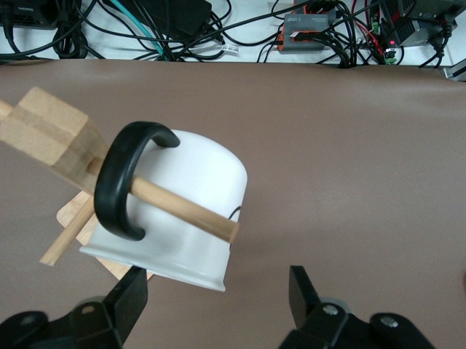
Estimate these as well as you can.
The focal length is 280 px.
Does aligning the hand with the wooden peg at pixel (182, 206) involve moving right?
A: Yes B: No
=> B
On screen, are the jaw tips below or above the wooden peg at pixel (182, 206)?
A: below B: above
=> A
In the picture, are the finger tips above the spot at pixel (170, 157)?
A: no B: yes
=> A
